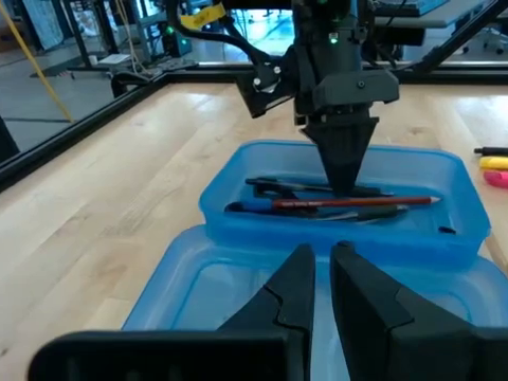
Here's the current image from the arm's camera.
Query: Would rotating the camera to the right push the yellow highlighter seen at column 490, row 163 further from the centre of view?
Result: no
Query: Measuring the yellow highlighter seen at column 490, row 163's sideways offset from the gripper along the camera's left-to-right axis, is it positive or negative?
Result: positive
